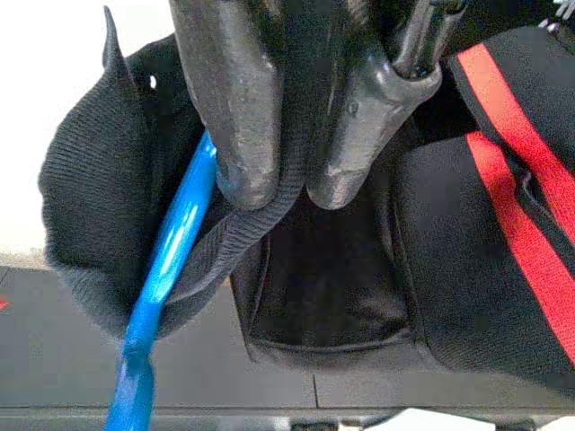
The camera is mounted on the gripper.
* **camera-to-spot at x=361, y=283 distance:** 186 millimeters
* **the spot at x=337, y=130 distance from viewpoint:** 64 millimeters
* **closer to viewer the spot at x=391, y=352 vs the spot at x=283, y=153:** The spot at x=283, y=153
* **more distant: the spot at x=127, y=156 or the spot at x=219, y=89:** The spot at x=127, y=156
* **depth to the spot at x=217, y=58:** 51 millimeters
